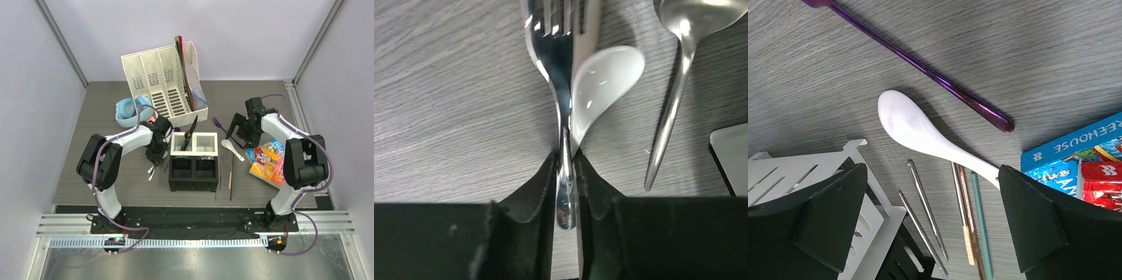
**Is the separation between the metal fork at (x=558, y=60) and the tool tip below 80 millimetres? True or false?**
True

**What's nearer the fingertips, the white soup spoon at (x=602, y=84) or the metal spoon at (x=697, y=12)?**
The white soup spoon is nearest.

